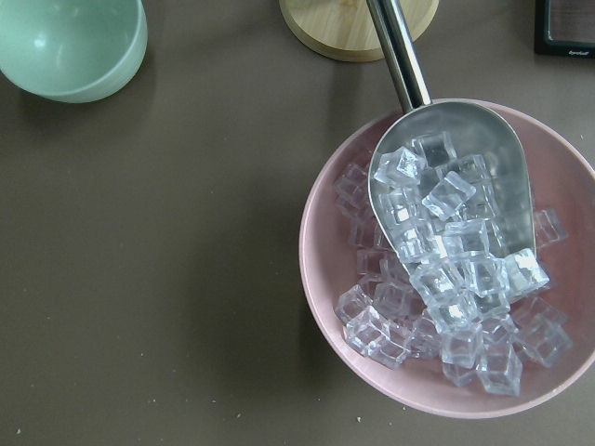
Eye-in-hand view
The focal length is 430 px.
(1) Quick one: depth of the point at (558, 34)? (Unit: metres)
Solution: 0.370 metres
(2) please estimate depth for the point at (156, 386)
(Unit: metres)
Solution: 0.363 metres
(3) Depth reading at the point at (35, 43)? (Unit: metres)
Solution: 0.396 metres
